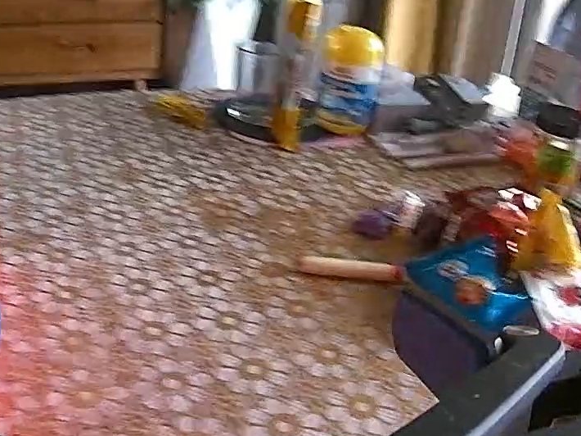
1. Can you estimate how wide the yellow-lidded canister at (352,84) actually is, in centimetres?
6.1 centimetres
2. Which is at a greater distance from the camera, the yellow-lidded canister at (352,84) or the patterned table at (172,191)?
the yellow-lidded canister
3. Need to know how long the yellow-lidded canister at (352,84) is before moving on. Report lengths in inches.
4.5 inches
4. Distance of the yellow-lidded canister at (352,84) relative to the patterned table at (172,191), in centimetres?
22.3 centimetres
